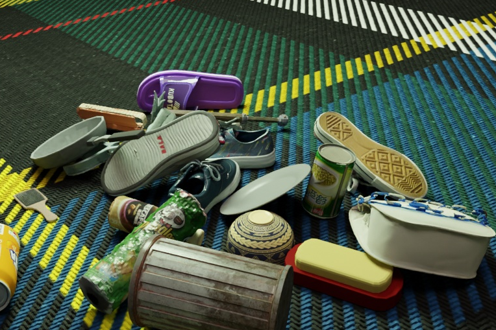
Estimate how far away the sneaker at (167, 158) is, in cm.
117.1
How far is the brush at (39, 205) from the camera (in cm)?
114.8
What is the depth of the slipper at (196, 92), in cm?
146.6
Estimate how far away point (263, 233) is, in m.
0.949
